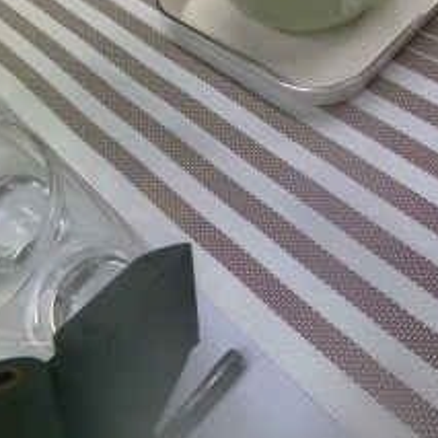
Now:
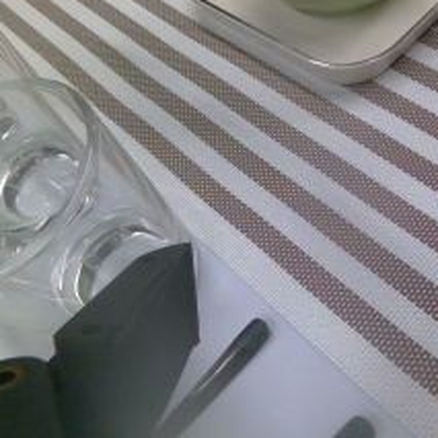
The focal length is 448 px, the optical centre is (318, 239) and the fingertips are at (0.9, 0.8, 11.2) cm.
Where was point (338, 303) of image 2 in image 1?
[313, 332]
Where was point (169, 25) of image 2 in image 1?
[144, 43]
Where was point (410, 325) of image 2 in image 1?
[383, 355]
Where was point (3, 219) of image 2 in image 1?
out of view
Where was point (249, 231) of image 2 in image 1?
[225, 258]
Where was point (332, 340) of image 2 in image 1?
[307, 370]
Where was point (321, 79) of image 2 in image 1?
[296, 100]
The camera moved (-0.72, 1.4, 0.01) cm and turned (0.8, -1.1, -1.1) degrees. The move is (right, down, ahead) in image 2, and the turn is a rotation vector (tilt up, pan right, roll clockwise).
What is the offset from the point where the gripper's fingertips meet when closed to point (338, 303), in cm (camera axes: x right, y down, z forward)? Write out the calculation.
Match in image 1: (313, 332)
Lens distortion: small
With the camera's turn undone = (313, 332) rotated by (-0.8, 1.1, 1.1) degrees = (320, 339)
Shift in y = 339 - 303 = 36 px
Pixels from centre = 339 - 239 = 100 px
Depth = (focal length · move down - pixels from centre · move ahead) / shift = (448 · 1.4 - 100 · 0.01) / 36 = (627.2 - 1) / 36 = 626.2 / 36 = 17.4 cm
Right of the camera = (x - centre x) · depth / focal length = (338 - 318) · 17.4 / 448 = 0.8 cm
Down from the camera = (y - centre y) · depth / focal length = (303 - 239) · 17.4 / 448 = 2.5 cm
Offset = (right, down, depth) - fingertips = (0.8, 2.5, 17.4) - (0.9, 0.8, 11.2) = (-0.1, 1.7, 6.2) cm
Between the fingers? no
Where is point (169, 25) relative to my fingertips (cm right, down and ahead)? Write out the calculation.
Match in image 1: (144, 43)
Lens distortion: small
With the camera's turn undone = (144, 43) rotated by (-0.8, 1.1, 1.1) degrees = (159, 49)
Shift in y = 49 - 25 = 24 px
Pixels from centre = 49 - 239 = -190 px
Depth = (focal length · move down - pixels from centre · move ahead) / shift = (448 · 1.4 - (-190) · 0.01) / 24 = (627.2 - (-1.9)) / 24 = 629.1 / 24 = 26.2 cm
Right of the camera = (x - centre x) · depth / focal length = (169 - 318) · 26.2 / 448 = -8.7 cm
Down from the camera = (y - centre y) · depth / focal length = (25 - 239) · 26.2 / 448 = -12.5 cm
Offset = (right, down, depth) - fingertips = (-8.7, -12.5, 26.2) - (0.9, 0.8, 11.2) = (-9.6, -13.3, 15.0) cm
Between the fingers? no
